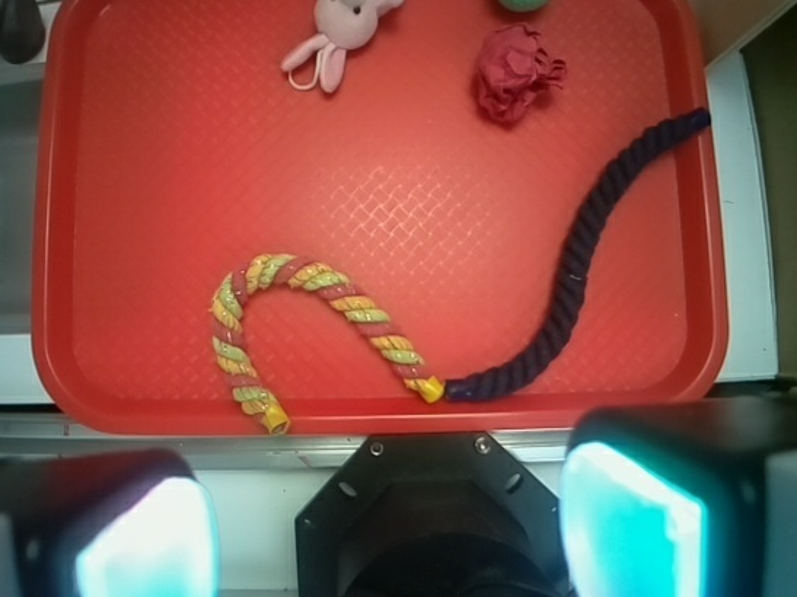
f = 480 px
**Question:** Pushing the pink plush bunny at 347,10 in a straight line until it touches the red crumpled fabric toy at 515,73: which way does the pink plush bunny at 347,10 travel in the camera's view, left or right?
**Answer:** Right

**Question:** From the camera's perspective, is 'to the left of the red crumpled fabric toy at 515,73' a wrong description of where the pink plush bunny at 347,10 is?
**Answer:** No

